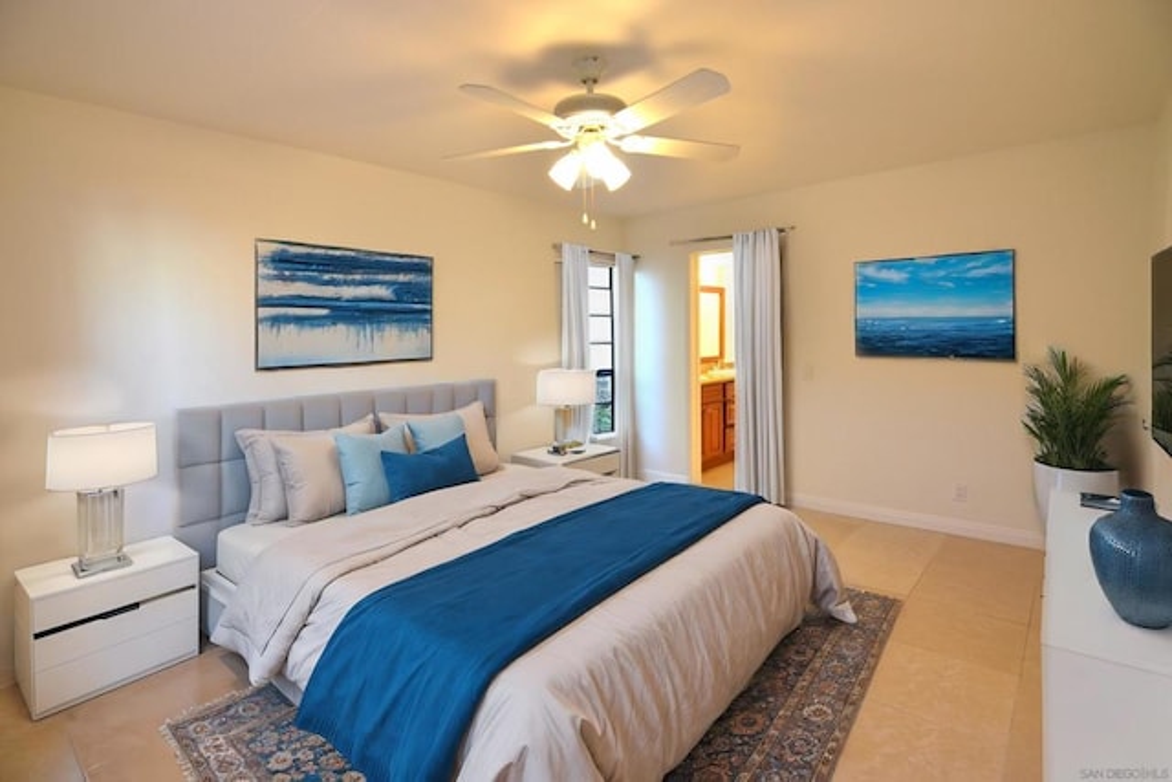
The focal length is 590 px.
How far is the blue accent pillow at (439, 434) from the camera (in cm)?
347.7
